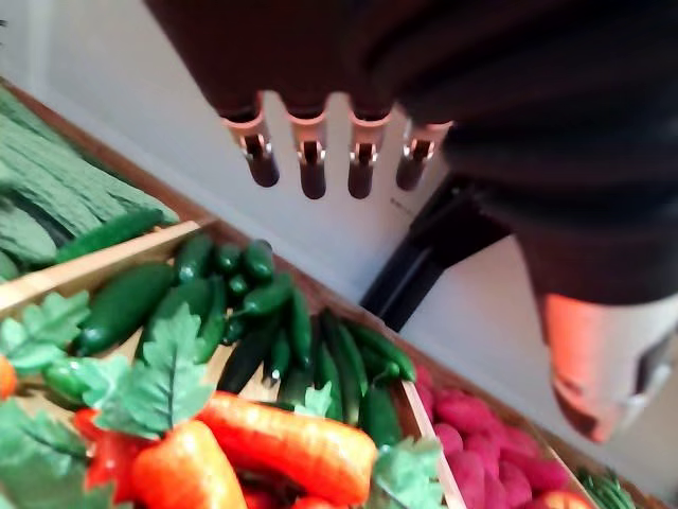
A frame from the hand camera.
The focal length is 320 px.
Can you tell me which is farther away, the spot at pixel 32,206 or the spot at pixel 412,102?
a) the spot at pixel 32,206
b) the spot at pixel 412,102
a) the spot at pixel 32,206
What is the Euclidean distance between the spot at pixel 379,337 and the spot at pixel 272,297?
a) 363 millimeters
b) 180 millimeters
b) 180 millimeters
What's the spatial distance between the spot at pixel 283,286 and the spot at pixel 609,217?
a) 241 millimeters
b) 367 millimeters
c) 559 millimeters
b) 367 millimeters
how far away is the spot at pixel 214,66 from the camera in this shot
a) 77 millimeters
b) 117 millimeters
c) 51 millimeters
a) 77 millimeters
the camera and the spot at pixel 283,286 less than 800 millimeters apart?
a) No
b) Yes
b) Yes
